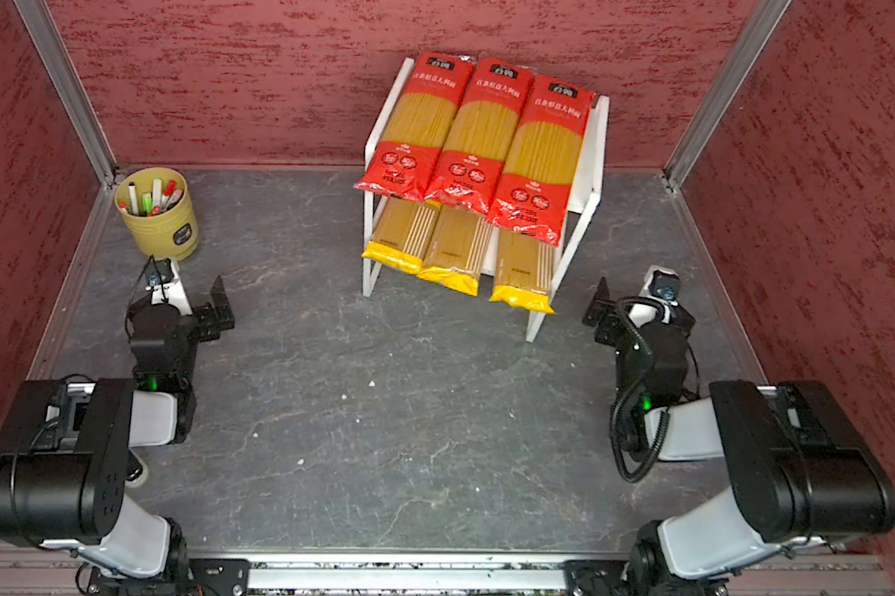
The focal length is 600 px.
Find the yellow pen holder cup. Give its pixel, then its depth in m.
(155, 206), 1.028 m
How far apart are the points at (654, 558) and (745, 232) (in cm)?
64.1
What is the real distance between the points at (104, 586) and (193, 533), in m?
0.174
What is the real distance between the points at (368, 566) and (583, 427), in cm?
37.6
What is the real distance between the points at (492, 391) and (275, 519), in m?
0.372
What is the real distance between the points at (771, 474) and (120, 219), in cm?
90.9
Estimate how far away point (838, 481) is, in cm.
45.8
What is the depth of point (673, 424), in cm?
64.4
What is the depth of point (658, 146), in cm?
122.8
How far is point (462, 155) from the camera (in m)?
0.749
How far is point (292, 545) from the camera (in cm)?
79.2
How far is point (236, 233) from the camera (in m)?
1.137
